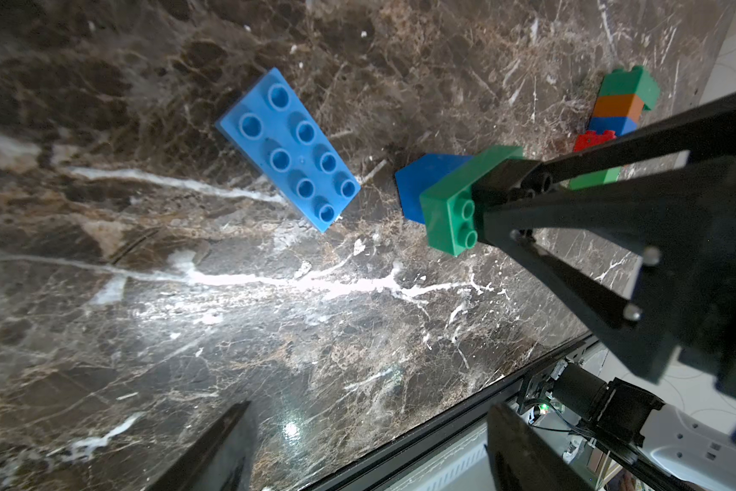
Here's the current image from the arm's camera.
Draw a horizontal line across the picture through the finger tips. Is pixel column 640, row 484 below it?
Yes.
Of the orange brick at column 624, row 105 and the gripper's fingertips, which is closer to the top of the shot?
The orange brick at column 624, row 105 is closer to the top edge than the gripper's fingertips.
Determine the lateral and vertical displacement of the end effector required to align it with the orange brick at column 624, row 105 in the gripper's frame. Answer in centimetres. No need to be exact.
The gripper should go 25 cm right and 8 cm up.
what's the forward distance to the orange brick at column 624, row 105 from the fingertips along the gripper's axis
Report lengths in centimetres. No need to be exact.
Around 25 cm forward.
